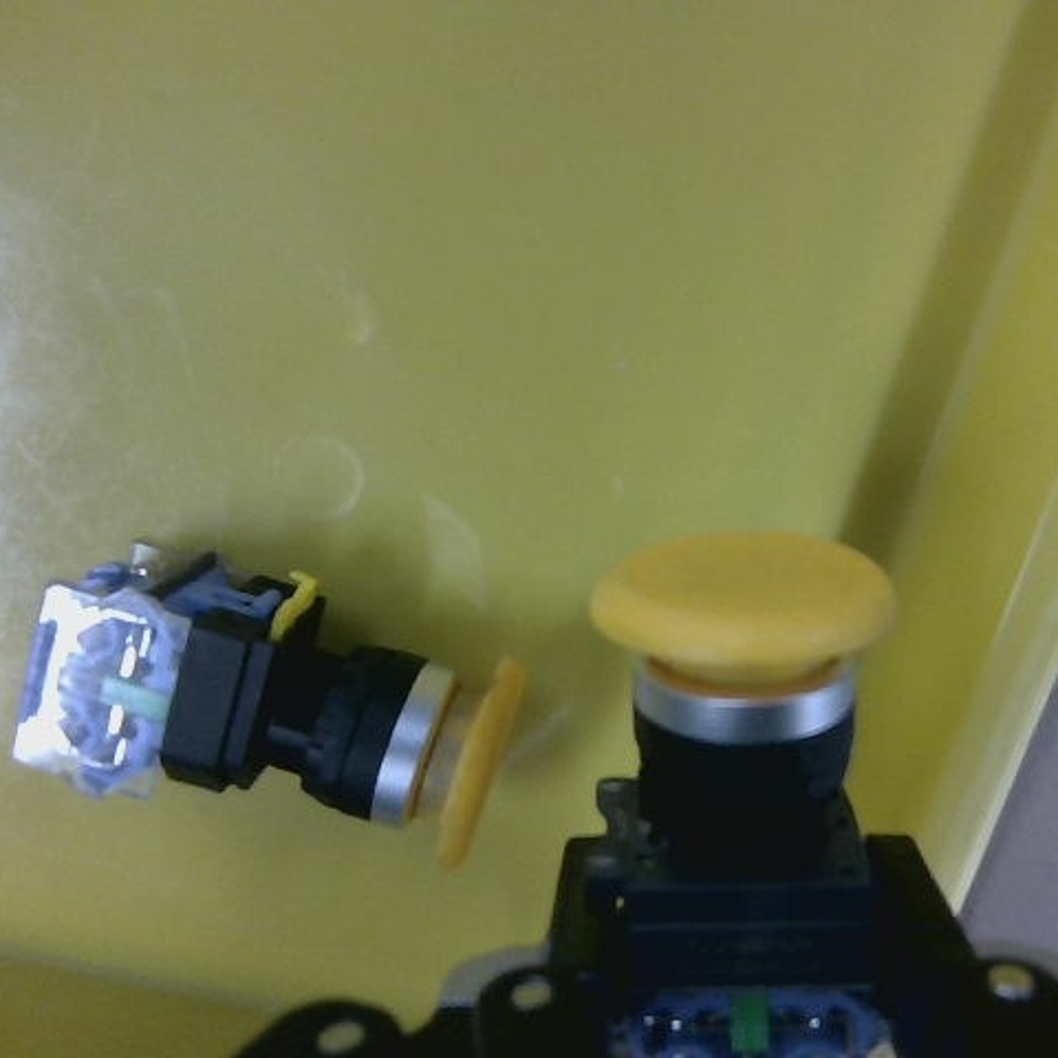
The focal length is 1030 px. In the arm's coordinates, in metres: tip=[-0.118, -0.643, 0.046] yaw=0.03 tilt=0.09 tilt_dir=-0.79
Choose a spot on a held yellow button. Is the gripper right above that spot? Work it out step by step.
Held yellow button: pixel (746, 662)
Spot straight below the gripper: (738, 898)
Offset right in the picture ≈ -0.002 m
Offset up in the picture ≈ 0.045 m
Picture right, in the arm's axes = (cos(yaw), sin(yaw)) = (cos(0.03), sin(0.03)) = (1.000, 0.030)
Picture up, in the arm's axes = (-sin(yaw), cos(yaw)) = (-0.030, 1.000)
Move = offset right × picture right + offset up × picture up = -0.002 × (1.000, 0.030) + 0.045 × (-0.030, 1.000) = (-0.003, 0.045) m
New position = tip + move = (-0.118, -0.643) + (-0.003, 0.045) = (-0.121, -0.598) m
Length of the move = √((-0.003)² + 0.045²) = 0.045 m
Lined up (within 0.02 m)? 0.045 ≥ 0.02, so no
